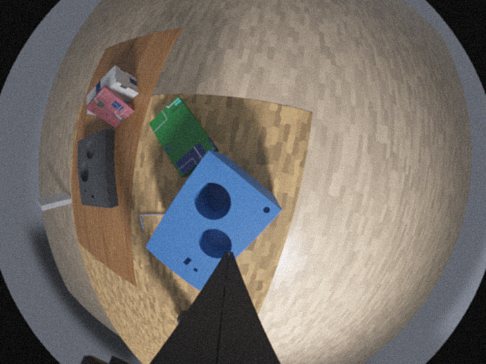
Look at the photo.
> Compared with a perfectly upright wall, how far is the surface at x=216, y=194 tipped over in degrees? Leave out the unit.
90
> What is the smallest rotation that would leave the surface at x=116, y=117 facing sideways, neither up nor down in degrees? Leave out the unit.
22
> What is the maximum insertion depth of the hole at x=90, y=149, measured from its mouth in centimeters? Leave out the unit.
0.8
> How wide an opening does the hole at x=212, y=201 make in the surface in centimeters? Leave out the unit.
3.9
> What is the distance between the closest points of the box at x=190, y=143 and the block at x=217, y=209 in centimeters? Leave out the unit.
0.9
